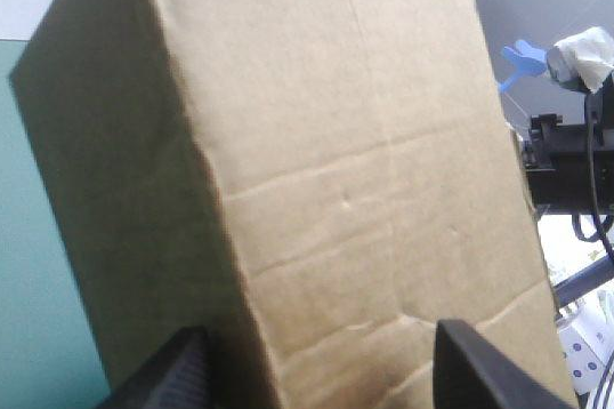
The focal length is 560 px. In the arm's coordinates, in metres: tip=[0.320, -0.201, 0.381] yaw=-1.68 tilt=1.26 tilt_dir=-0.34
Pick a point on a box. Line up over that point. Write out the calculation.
Box: at (277, 159)
Spot straight below the gripper: (324, 362)
Offset right in the image ~ -0.029 m
Offset up in the image ~ 0.024 m
Image right, in the arm's axes = (cos(yaw), sin(yaw)) = (cos(-1.68), sin(-1.68)) = (-0.109, -0.994)
Image up, in the arm's axes = (-sin(yaw), cos(yaw)) = (0.994, -0.109)
Move = offset right * image right + offset up * image up = -0.029 * (-0.109, -0.994) + 0.024 * (0.994, -0.109) = (0.027, 0.026) m
Target = tip + move = (0.320, -0.201) + (0.027, 0.026) = (0.347, -0.175) m
Length of the move = sqrt(0.027**2 + 0.026**2) = 0.037 m
Lined up before the move (within 0.02 m)? 0.037 >= 0.02, so no
